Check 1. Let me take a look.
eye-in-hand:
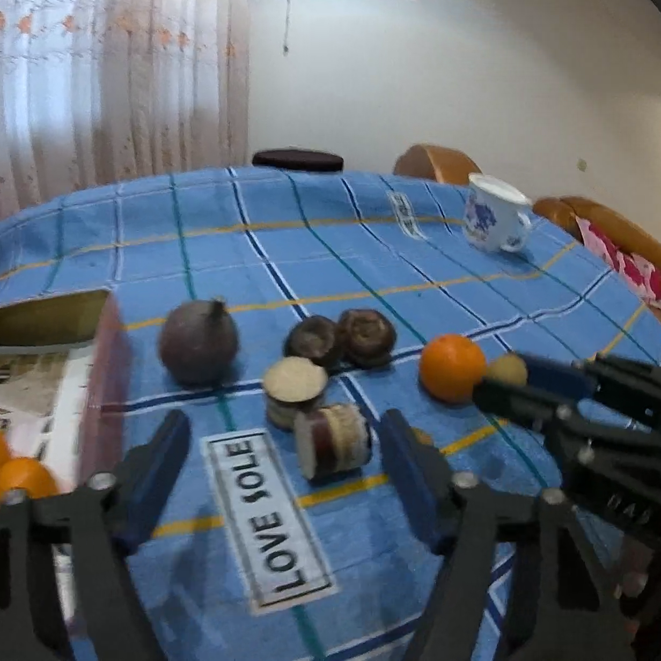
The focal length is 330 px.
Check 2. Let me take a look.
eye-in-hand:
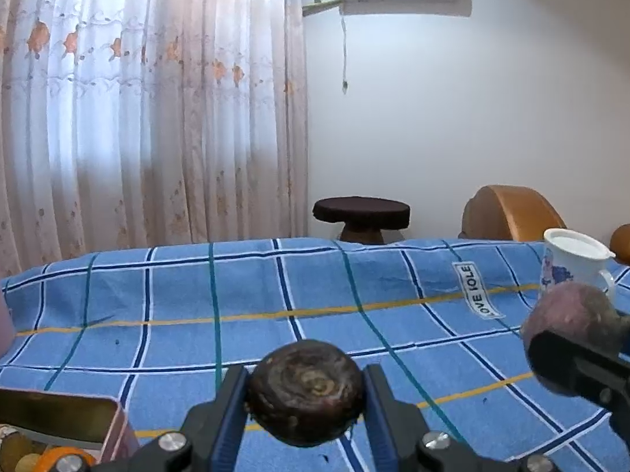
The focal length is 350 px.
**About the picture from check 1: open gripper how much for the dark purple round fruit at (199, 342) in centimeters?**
4.7

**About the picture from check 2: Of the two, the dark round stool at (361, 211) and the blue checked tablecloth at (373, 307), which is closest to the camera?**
blue checked tablecloth

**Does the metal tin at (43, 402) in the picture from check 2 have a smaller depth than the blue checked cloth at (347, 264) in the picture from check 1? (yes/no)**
Yes.

